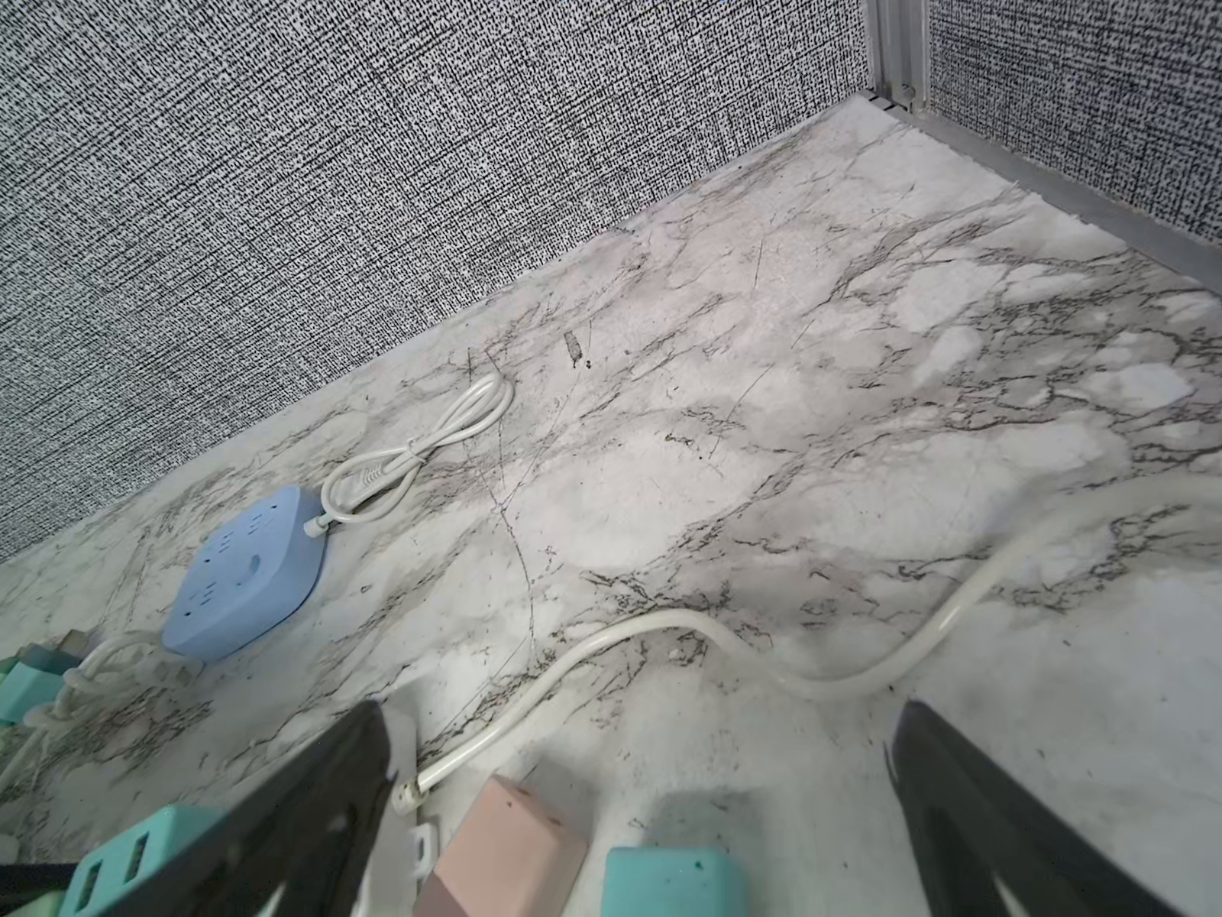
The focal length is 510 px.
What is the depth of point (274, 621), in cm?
33.5
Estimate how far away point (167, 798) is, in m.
0.291
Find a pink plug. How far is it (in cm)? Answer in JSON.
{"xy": [504, 850], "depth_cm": 17.7}
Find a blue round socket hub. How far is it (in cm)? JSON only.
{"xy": [250, 575], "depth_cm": 33.5}
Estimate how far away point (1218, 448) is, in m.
0.183
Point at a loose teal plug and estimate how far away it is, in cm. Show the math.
Location: (674, 881)
Edges: (603, 881), (748, 881)
Apparent span = 748 - 603 = 145 px
Actual span ~ 4.5 cm
Distance = focal length * actual span / apparent span = 510 * 4.5 / 145 = 15.8 cm
